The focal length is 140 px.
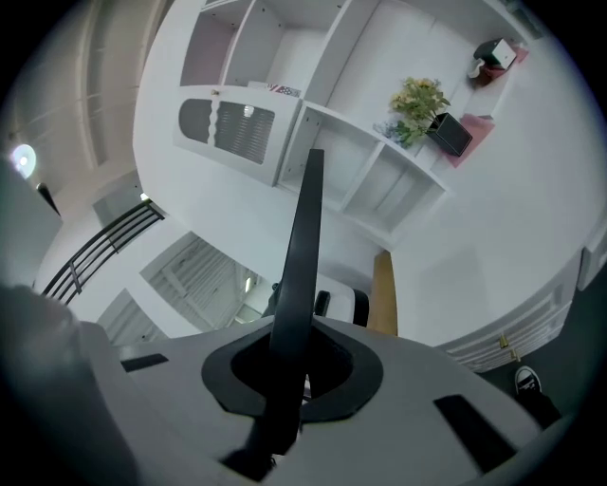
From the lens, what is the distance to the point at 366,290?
3.457 feet

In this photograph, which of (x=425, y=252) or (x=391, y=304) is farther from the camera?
(x=391, y=304)

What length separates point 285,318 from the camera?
83 millimetres

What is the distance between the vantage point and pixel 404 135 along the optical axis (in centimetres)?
38.9

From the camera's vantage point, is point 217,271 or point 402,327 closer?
point 402,327

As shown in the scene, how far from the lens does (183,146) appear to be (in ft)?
1.723

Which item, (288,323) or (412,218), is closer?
(288,323)

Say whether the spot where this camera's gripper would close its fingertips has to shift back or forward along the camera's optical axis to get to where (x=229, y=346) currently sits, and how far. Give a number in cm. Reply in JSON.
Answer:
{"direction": "back", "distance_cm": 4.6}

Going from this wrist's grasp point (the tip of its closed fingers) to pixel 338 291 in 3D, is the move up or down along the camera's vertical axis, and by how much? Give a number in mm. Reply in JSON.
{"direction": "down", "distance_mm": 229}

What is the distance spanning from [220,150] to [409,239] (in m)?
0.820

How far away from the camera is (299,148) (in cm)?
48.6

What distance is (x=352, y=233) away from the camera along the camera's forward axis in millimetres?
824

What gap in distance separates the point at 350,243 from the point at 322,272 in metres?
0.373

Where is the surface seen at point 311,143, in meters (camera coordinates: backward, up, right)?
(-0.572, 0.449, 0.039)

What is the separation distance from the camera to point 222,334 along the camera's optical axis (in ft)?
0.238

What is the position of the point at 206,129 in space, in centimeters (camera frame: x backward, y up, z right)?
(-44.7, 48.6, -41.4)

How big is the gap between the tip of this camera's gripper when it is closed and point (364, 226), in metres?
0.492

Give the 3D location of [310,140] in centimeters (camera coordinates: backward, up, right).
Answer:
(-54.3, 44.1, 3.3)

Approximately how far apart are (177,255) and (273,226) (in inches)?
62.45

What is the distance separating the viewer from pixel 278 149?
0.425 m

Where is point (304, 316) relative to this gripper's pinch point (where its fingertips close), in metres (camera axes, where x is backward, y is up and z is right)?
(0.023, 0.007, 0.008)

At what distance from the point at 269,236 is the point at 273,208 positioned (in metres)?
0.265

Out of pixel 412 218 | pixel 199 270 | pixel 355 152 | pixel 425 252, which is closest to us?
pixel 425 252

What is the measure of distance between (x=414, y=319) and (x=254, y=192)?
1.023 meters

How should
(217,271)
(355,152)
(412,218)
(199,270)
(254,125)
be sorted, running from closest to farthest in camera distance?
(254,125)
(412,218)
(355,152)
(199,270)
(217,271)

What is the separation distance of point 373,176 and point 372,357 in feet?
2.371

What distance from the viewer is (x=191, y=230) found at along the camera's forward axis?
5.178 feet
